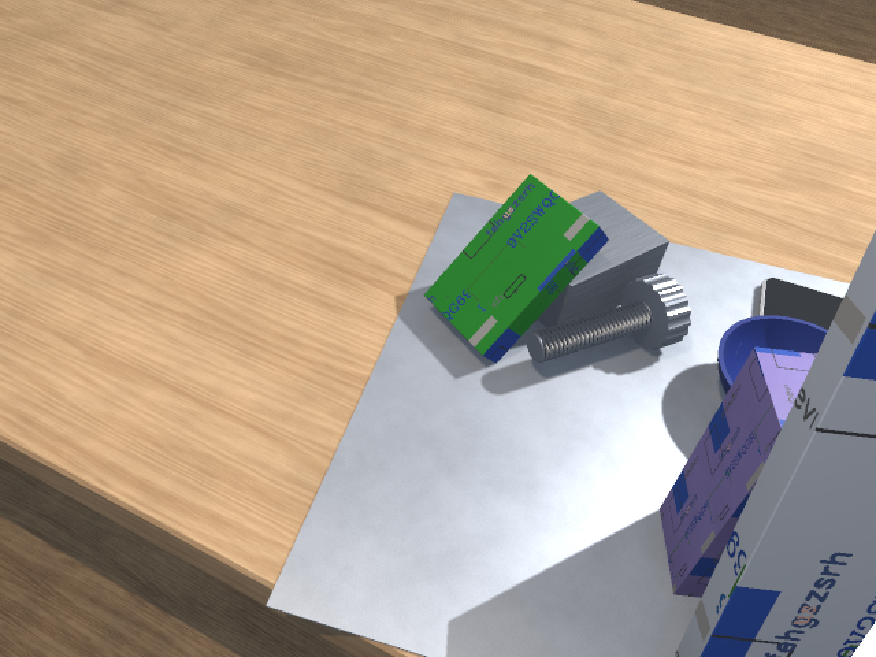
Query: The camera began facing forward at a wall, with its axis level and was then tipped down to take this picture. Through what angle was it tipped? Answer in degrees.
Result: ~45°
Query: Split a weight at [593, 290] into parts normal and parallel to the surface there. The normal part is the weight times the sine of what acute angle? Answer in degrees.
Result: ~0°
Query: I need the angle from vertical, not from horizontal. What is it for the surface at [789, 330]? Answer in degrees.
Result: ~21°
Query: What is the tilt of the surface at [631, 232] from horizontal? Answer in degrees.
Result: ~0°
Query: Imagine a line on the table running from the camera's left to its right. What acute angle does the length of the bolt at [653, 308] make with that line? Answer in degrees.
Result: ~26°
